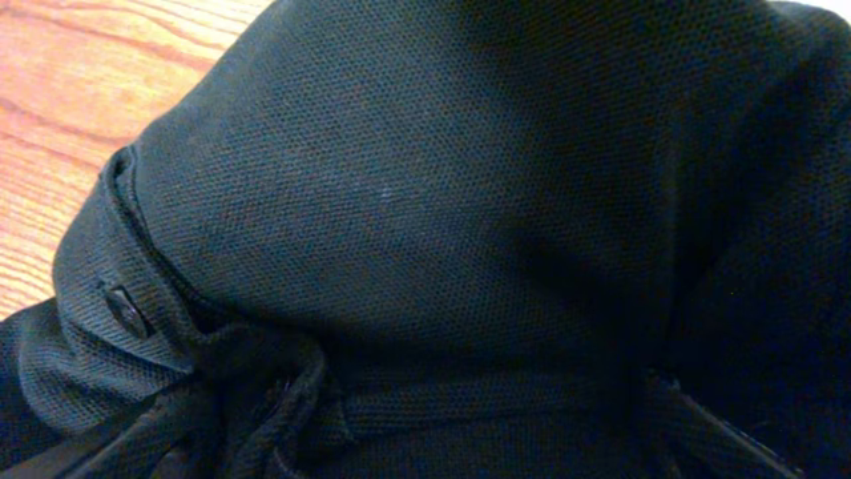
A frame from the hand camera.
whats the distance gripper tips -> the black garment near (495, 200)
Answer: Approximately 4.6 centimetres
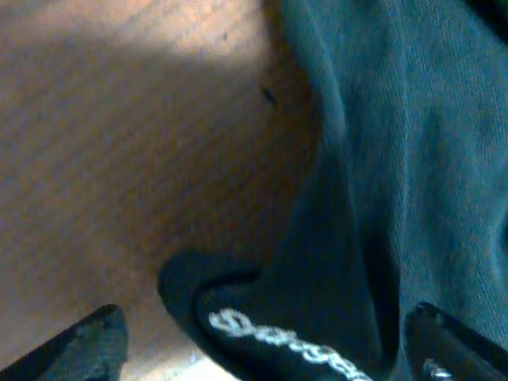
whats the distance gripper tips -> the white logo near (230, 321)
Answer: Approximately 1.2 centimetres
